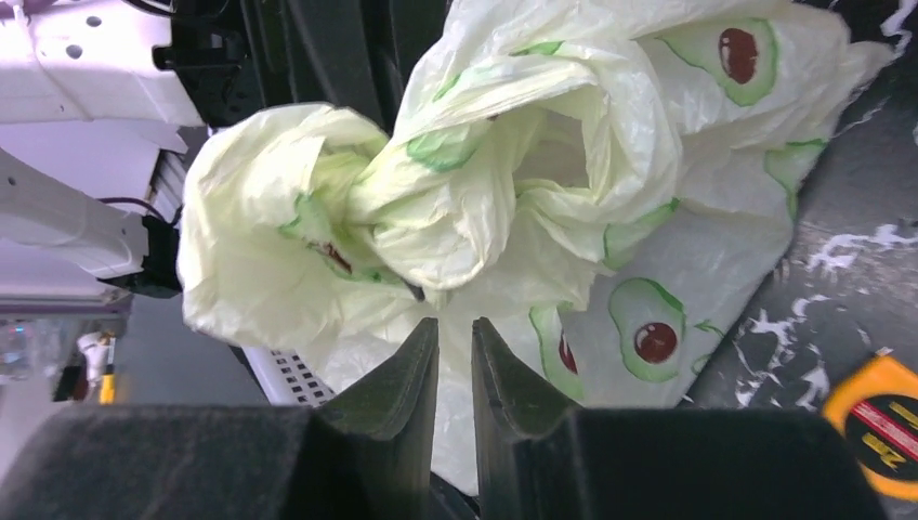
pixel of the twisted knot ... column 487, row 184
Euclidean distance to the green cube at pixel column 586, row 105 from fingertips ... Green cube not visible
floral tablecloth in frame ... No
